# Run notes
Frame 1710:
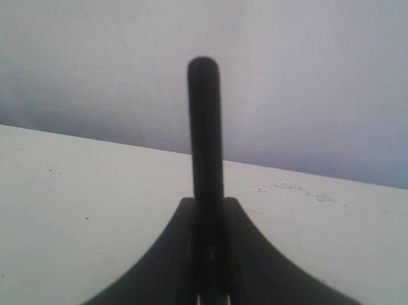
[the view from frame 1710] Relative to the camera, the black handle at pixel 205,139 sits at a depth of 3.6 in.
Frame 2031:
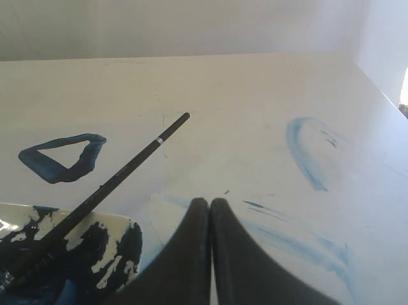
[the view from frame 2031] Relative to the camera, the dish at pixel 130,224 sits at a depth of 11.2 in.
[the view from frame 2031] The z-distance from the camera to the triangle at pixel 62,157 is 16.3 in.
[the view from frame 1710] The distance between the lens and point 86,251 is 14.7 in.
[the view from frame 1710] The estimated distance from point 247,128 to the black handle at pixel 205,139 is 15.9 in.
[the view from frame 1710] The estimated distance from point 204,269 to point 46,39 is 21.9 in.
